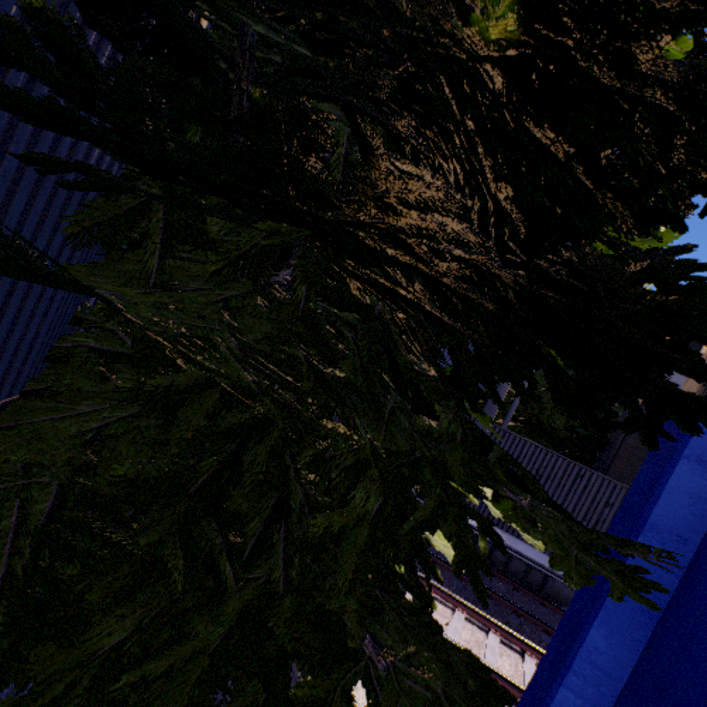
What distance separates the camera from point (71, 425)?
279 centimetres

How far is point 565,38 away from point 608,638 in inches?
194

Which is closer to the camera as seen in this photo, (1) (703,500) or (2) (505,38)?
(2) (505,38)

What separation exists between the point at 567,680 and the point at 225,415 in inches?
167

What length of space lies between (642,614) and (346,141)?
5098mm

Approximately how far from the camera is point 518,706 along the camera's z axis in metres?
5.00

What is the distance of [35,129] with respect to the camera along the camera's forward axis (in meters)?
2.04

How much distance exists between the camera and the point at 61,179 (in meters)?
2.42

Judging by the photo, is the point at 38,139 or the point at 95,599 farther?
the point at 95,599

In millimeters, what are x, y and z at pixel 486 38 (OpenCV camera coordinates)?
(669, -1569, 2429)

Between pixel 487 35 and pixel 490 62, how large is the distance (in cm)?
20

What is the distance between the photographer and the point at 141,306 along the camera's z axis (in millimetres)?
1808

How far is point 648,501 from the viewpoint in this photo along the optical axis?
4375 mm

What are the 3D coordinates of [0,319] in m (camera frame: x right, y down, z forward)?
(-1.85, -0.16, 2.39)

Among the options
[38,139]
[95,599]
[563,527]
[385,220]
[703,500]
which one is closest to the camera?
[385,220]

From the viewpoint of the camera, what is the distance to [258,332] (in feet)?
9.42

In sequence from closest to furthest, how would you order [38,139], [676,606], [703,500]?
1. [38,139]
2. [676,606]
3. [703,500]

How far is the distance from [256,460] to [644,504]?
13.4 ft

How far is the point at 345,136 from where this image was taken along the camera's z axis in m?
3.84

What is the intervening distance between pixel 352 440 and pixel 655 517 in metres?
3.39

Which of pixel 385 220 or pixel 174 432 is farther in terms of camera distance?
pixel 174 432

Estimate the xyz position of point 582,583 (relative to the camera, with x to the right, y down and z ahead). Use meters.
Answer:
(1.27, 1.29, 2.40)

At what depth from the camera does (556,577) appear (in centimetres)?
1045
